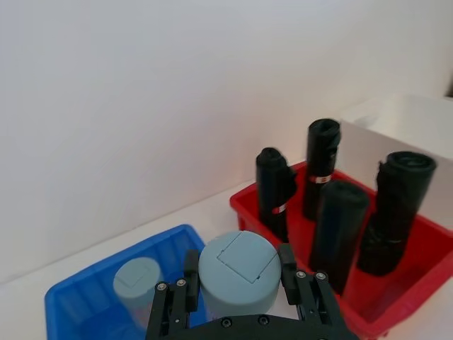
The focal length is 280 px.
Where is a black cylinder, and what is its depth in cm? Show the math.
Position in the image: (345, 203)
Edges: (315, 229), (357, 241)
Apparent span = sqrt((357 - 315)**2 + (241 - 229)**2) = 44 px
Real span ~ 4.0 cm
Distance from the camera = focal length * real span / apparent span = 280 * 4.0 / 44 = 25.5 cm
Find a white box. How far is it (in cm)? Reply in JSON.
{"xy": [420, 129], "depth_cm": 55.4}
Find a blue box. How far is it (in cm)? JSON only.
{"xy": [83, 308], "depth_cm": 32.9}
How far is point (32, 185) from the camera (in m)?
0.354
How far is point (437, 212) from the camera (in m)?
0.408
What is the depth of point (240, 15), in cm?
39.7
